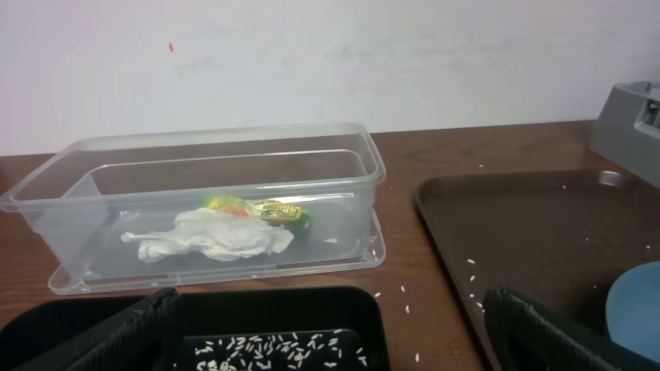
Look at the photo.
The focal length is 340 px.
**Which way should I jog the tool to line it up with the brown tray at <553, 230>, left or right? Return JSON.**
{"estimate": "right"}

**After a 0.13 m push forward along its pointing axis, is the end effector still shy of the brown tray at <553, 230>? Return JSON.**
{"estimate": true}

